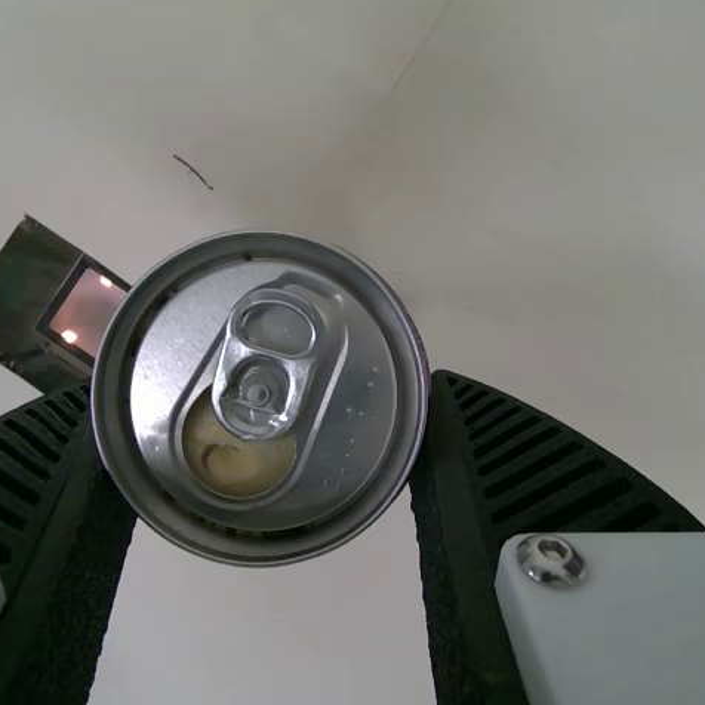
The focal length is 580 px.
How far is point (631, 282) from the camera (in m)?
0.25
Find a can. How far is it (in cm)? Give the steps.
Location: (356, 440)
Edge pixels: (99, 346), (416, 452)
Apparent size = √((416 - 99)² + (452 - 346)²) = 334 px
Actual size ≈ 5.5 cm
Depth = focal length × actual size / apparent size = 580 × 5.5 / 334 = 9.6 cm
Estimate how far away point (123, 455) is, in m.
0.09
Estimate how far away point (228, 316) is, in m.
0.10
